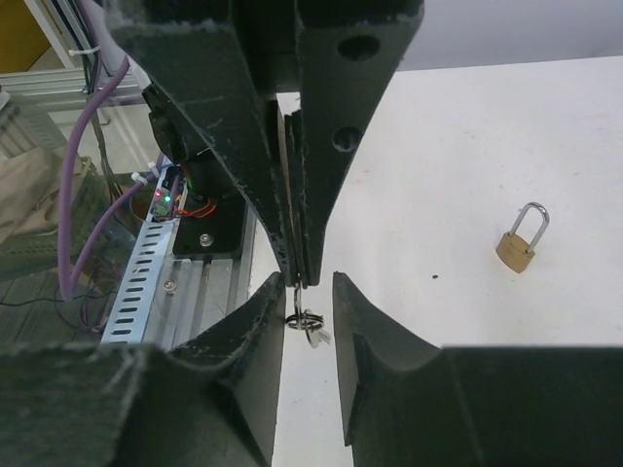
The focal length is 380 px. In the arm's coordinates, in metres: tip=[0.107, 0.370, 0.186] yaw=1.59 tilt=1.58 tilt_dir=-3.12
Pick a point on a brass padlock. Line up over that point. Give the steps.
Brass padlock: pixel (513, 250)
Going straight down, the gripper lands at: (309, 281)
Offset right in the picture ≈ 0.166 m
Offset up in the picture ≈ 0.123 m
Picture right, in the arm's axes = (cos(yaw), sin(yaw)) = (cos(1.59), sin(1.59)) = (-0.019, 1.000)
Picture up, in the arm's axes = (-sin(yaw), cos(yaw)) = (-1.000, -0.019)
Move = offset right × picture right + offset up × picture up = 0.166 × (-0.019, 1.000) + 0.123 × (-1.000, -0.019) = (-0.126, 0.164) m
New position = tip + move = (0.107, 0.370) + (-0.126, 0.164) = (-0.019, 0.534) m
Length of the move = √((-0.126)² + 0.164²) = 0.207 m
Already lined up (within 0.02 m)? 0.207 ≥ 0.02, so no
